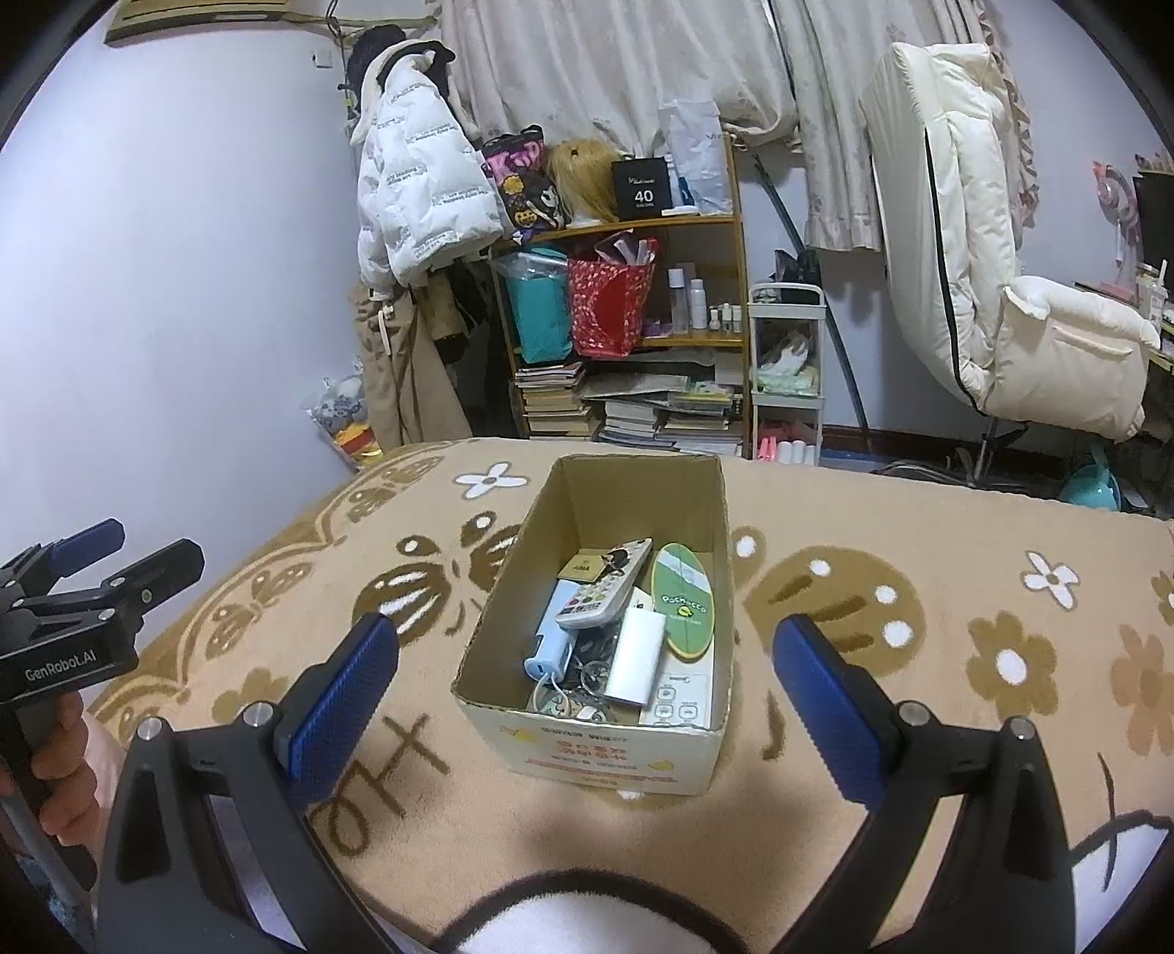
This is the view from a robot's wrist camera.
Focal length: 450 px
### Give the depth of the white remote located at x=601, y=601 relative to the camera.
0.327 meters.

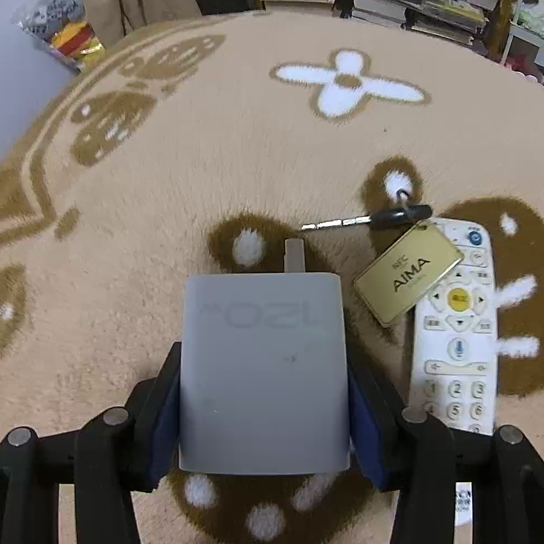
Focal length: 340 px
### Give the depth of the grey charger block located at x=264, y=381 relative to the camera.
0.096 meters.

